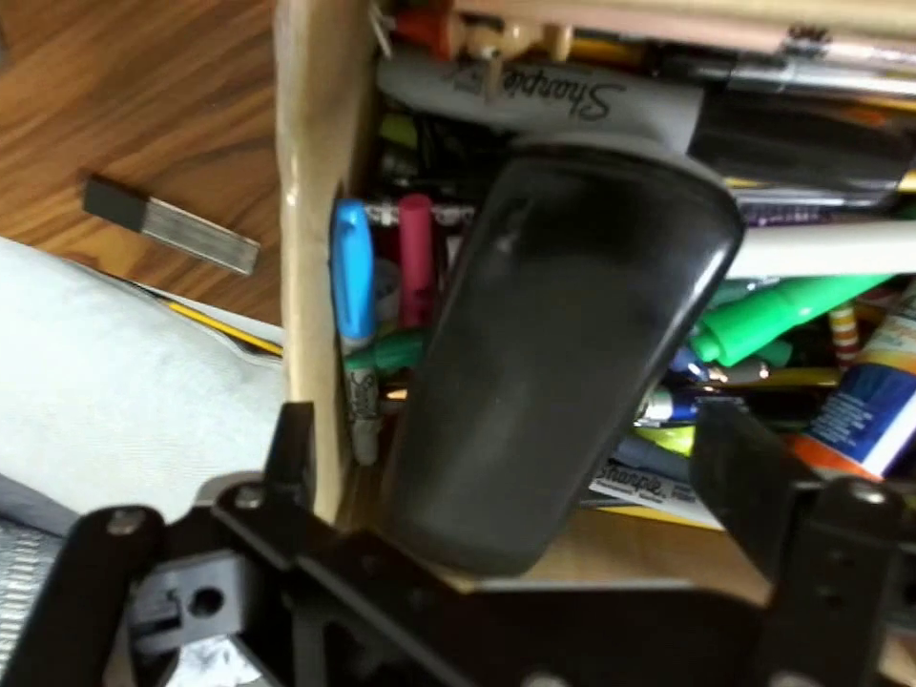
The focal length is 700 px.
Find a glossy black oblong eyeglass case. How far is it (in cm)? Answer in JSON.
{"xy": [561, 354], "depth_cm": 17.6}
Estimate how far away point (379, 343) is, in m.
0.222
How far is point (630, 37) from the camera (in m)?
0.180
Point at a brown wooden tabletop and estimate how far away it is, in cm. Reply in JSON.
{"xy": [157, 106], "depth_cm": 25.4}
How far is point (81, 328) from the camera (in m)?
0.663
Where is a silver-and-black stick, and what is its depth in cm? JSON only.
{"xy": [174, 226], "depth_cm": 27.8}
